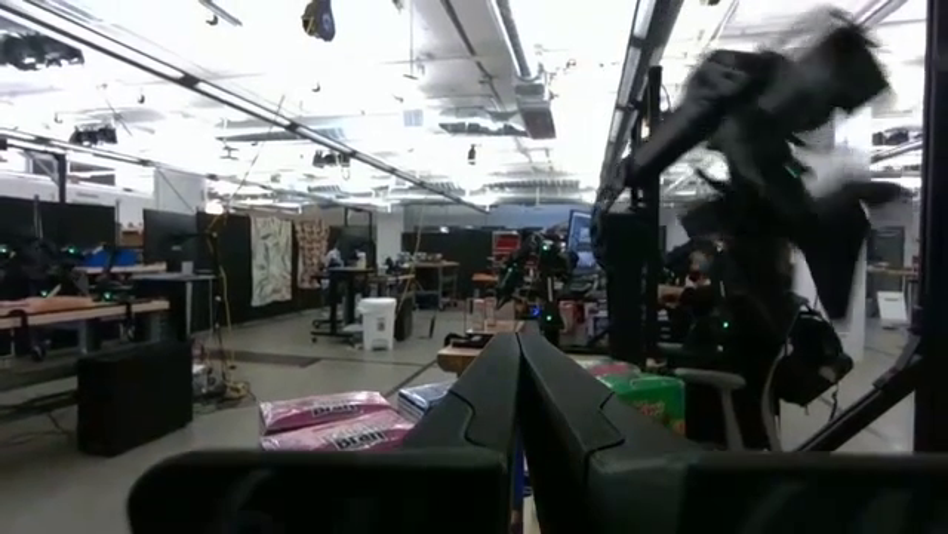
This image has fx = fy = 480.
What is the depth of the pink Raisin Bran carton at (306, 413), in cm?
24.9
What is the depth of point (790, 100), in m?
0.397
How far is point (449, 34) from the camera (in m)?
3.969
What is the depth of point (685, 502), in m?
0.038
